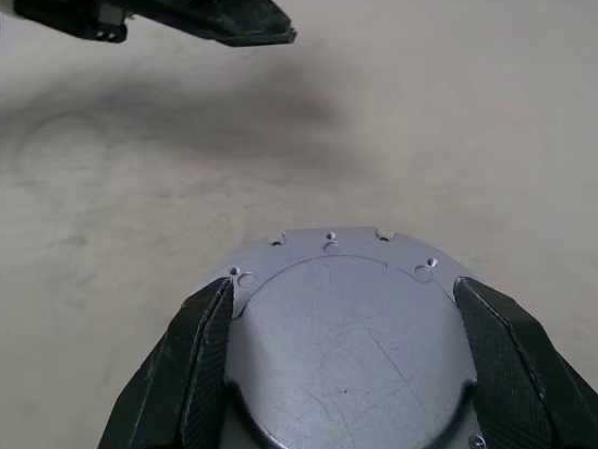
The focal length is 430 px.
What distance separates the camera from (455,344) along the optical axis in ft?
0.307

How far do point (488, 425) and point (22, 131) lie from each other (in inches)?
9.46

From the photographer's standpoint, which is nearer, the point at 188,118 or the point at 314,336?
the point at 314,336

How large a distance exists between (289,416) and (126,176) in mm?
139

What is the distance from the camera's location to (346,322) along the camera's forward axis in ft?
0.321

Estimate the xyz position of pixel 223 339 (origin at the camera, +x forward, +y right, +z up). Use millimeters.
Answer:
(92, -16, -25)

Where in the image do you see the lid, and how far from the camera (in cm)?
(351, 354), 9.2 cm

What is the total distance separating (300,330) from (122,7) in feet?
0.376

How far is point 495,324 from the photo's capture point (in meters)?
0.083

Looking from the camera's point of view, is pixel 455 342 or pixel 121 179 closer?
pixel 455 342

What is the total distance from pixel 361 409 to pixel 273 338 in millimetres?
24

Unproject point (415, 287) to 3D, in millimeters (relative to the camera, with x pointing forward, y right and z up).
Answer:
(106, 29, -15)

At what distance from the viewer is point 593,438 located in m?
0.061

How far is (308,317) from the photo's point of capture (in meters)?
0.099

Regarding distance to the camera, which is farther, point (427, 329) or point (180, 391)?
point (427, 329)

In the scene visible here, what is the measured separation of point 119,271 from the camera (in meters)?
0.152

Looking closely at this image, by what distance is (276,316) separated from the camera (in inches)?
3.95

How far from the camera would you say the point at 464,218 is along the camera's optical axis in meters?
0.154
